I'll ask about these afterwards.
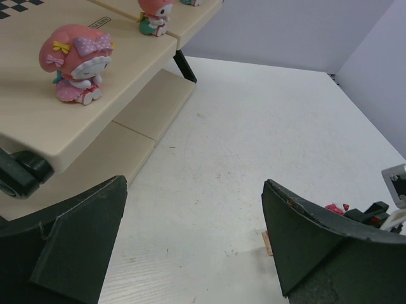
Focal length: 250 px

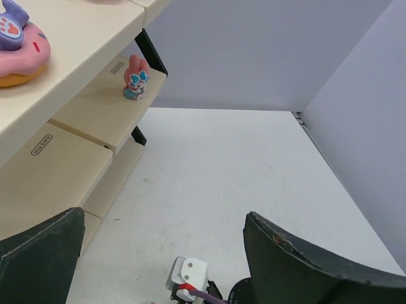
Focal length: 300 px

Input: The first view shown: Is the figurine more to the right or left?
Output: left
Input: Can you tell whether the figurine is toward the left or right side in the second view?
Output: left
